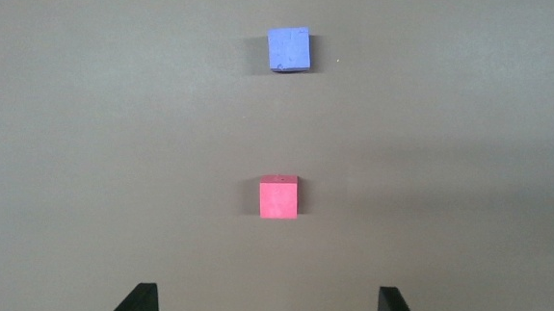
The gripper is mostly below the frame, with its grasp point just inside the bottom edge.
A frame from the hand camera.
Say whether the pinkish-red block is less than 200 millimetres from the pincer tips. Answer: no
